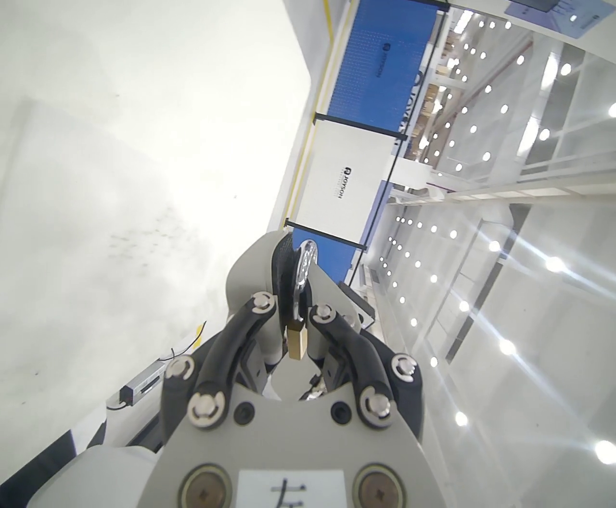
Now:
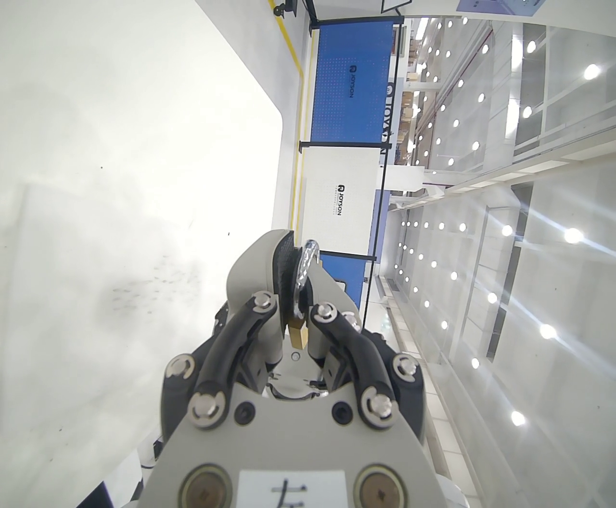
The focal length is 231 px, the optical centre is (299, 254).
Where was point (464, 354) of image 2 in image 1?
[425, 352]
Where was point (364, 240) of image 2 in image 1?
[358, 228]
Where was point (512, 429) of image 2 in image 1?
[454, 428]
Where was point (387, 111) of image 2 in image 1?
[409, 101]
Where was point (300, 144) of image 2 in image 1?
[315, 115]
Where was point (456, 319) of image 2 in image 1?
[426, 319]
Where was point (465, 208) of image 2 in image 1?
[460, 216]
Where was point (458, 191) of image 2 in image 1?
[458, 198]
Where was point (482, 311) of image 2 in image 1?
[451, 316]
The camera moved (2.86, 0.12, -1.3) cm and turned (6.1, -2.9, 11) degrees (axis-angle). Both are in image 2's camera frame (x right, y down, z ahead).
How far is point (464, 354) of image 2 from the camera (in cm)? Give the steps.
In image 1: (425, 352)
Lens distortion: too large to triangulate
Depth ≈ 469.4 cm
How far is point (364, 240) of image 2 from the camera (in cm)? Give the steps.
In image 1: (358, 228)
Lens distortion: small
Corrected for the turn = (358, 228) rotated by (-6.1, 2.9, -11) degrees = (366, 240)
Parallax in x = 366 − 364 = 2 px, too small to triangulate
Depth ≈ 301.8 cm
